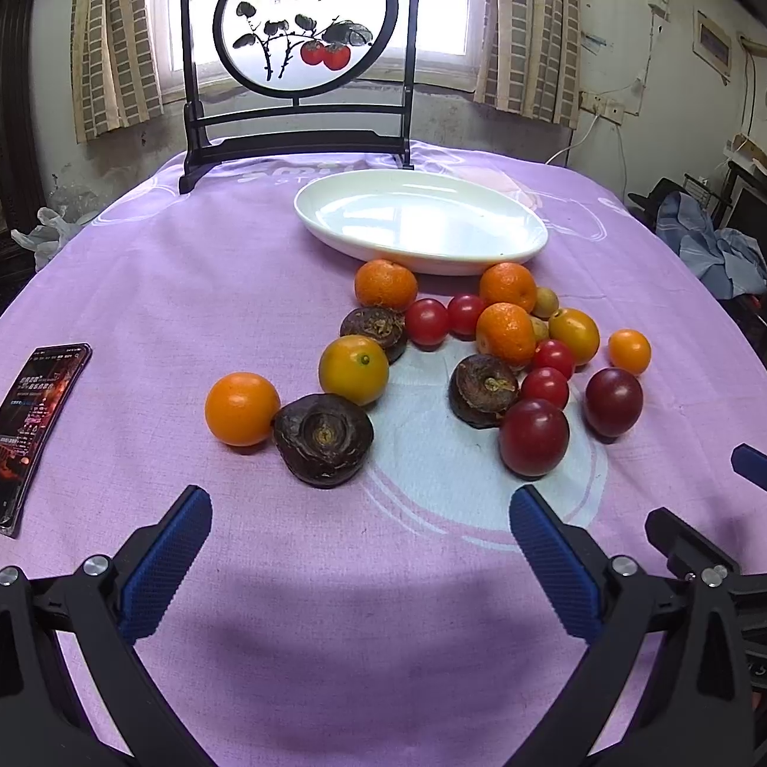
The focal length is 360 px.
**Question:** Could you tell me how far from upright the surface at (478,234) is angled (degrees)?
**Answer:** 88 degrees

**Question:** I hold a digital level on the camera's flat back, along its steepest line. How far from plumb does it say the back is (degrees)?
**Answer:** 49 degrees

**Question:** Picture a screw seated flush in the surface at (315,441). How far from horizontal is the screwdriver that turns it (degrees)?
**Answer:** 74 degrees

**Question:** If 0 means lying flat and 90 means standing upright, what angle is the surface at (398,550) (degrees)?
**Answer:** 0 degrees

